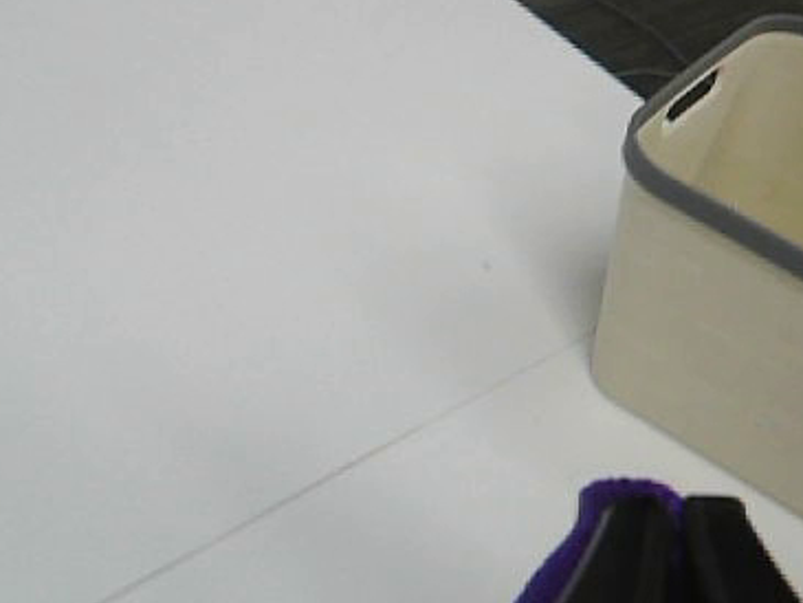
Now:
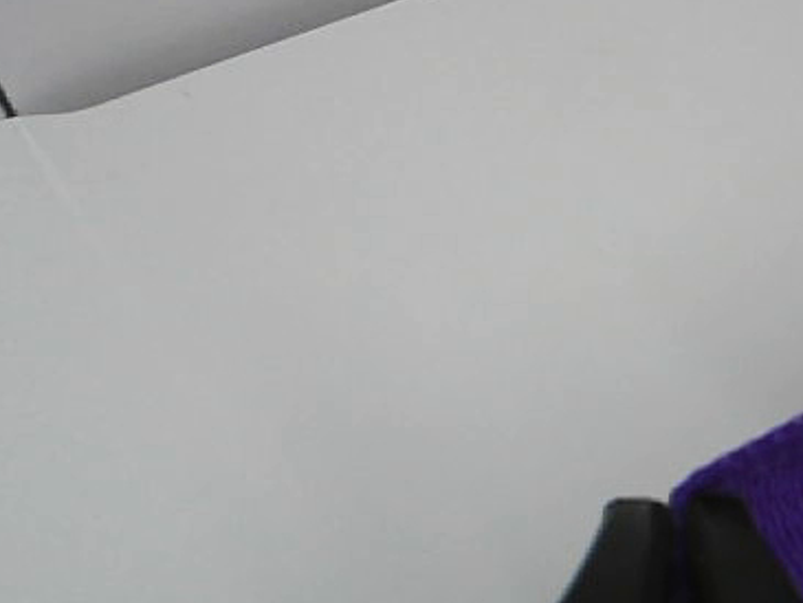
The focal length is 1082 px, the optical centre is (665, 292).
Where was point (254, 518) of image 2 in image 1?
out of view
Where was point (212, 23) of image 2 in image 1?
out of view
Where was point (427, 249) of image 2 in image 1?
out of view
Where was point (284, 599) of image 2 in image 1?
out of view
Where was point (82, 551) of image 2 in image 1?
out of view
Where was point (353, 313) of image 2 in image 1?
out of view
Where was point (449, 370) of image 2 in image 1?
out of view
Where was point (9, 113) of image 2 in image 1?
out of view
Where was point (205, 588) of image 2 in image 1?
out of view
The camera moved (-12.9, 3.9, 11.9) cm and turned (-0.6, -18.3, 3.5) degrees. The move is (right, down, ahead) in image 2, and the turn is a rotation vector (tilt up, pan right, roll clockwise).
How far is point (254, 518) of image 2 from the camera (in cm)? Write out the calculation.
Match in image 1: out of view, so can't triangulate
Depth by eye ≈ 50.5 cm
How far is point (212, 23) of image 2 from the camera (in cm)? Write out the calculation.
Match in image 1: out of view, so can't triangulate
Depth by eye ≈ 78.7 cm
